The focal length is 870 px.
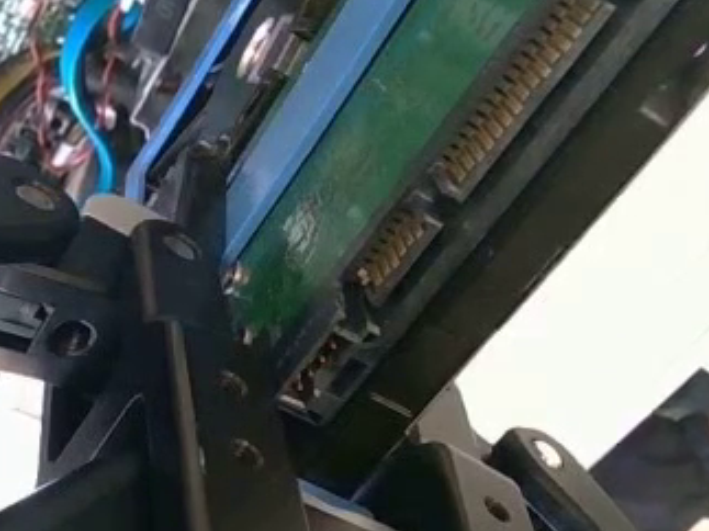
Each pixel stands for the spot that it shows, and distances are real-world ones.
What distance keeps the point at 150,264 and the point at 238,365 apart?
19 mm

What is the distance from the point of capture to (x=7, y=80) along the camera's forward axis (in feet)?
0.99

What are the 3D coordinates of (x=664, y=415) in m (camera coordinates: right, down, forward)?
(0.231, 0.114, 0.696)

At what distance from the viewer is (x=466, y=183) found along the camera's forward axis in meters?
0.10

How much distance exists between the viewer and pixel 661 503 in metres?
0.69

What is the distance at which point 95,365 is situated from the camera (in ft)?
0.35

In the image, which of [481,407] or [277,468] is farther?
[481,407]

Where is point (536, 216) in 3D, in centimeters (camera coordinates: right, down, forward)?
(2.0, -0.5, 10.0)

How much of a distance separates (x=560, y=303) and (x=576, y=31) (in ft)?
1.28

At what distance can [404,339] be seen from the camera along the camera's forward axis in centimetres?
10.8

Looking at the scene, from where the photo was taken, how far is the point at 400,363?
110 millimetres

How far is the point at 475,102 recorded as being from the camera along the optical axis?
4.01 inches

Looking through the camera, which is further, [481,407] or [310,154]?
[481,407]

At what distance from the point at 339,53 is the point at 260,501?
0.08m

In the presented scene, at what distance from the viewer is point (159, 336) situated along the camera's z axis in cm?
9.2

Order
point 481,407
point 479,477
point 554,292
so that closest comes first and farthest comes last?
point 479,477, point 554,292, point 481,407

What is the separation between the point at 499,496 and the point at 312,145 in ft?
0.18

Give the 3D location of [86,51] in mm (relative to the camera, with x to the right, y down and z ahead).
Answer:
(-88, -71, 278)

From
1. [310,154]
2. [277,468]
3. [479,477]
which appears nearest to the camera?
[277,468]

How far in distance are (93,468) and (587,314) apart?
0.43 meters

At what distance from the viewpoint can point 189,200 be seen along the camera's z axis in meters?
0.14
